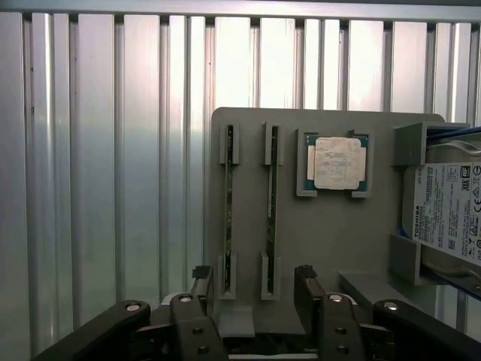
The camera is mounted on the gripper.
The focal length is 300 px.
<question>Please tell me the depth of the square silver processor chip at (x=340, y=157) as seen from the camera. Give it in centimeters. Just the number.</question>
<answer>25</answer>
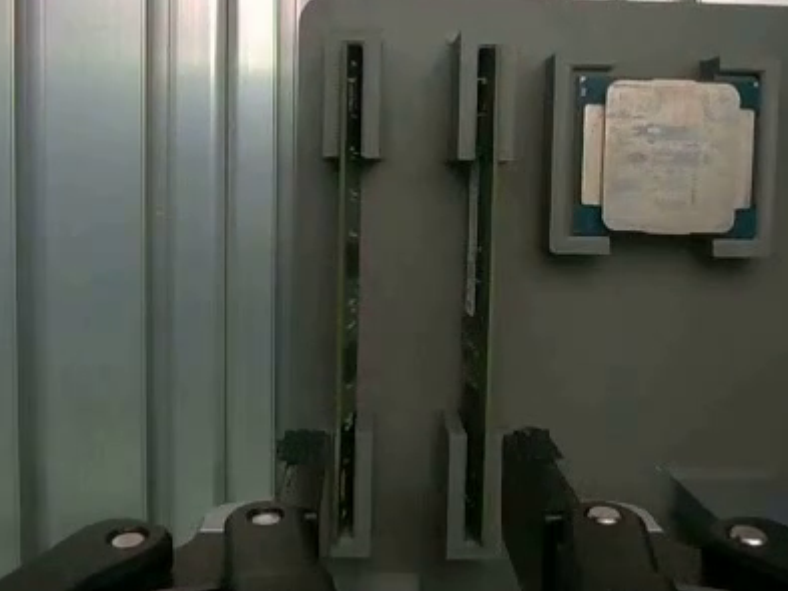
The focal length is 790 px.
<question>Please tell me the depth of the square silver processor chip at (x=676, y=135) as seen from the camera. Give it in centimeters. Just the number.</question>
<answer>22</answer>
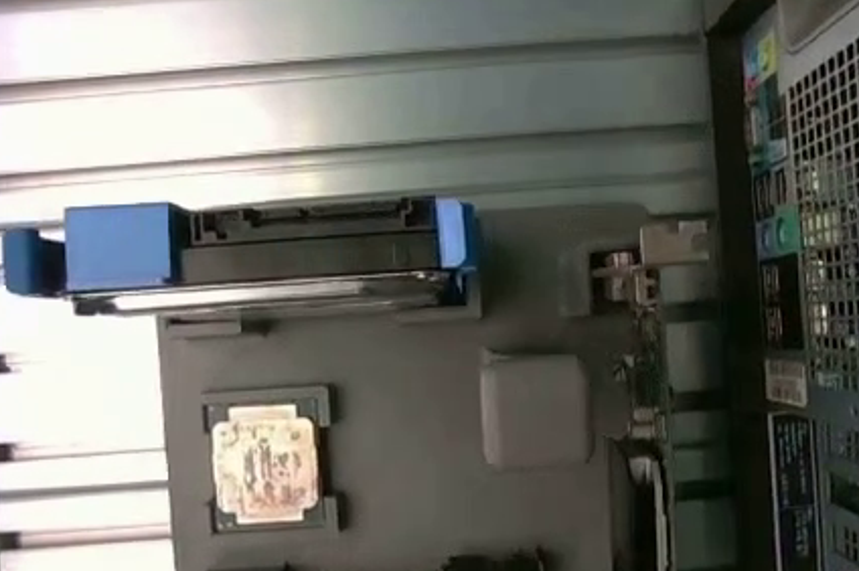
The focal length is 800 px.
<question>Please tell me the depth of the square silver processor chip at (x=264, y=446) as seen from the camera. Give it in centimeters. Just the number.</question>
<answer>33</answer>
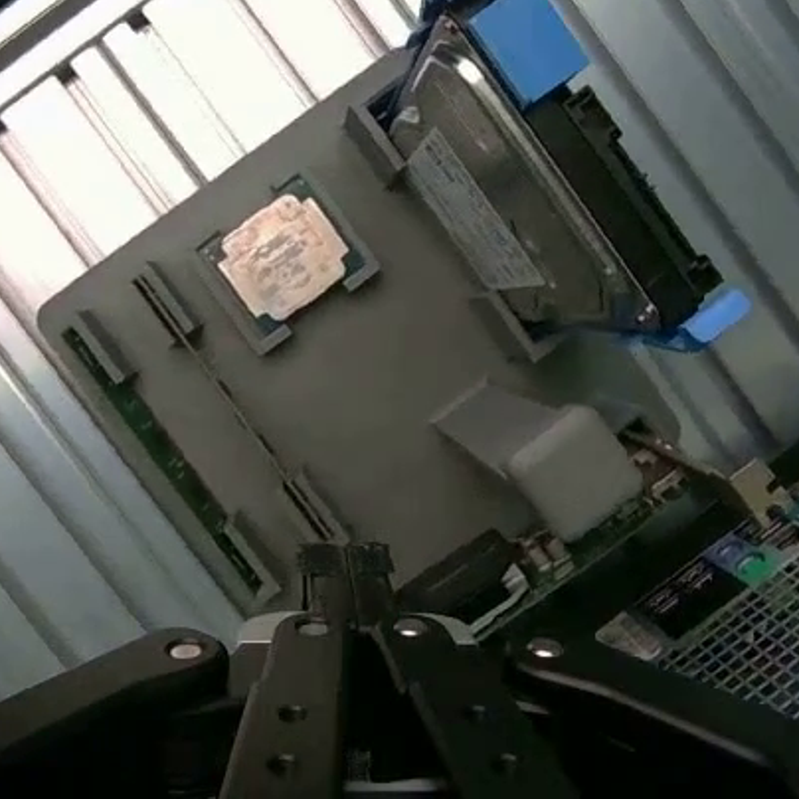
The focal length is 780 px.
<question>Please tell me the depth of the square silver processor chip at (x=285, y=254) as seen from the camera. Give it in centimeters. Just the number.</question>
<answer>33</answer>
